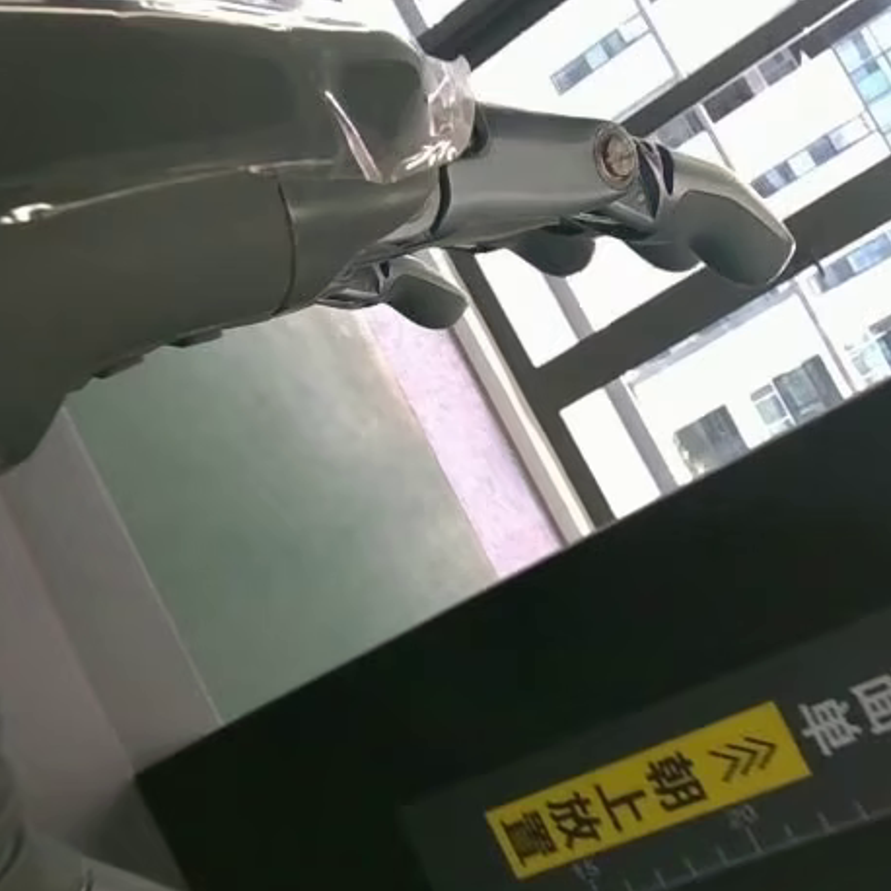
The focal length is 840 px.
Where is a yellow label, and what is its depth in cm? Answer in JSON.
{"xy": [726, 763], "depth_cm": 23.1}
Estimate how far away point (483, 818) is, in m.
0.260
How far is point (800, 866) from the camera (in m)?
0.227
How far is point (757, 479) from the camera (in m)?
0.219
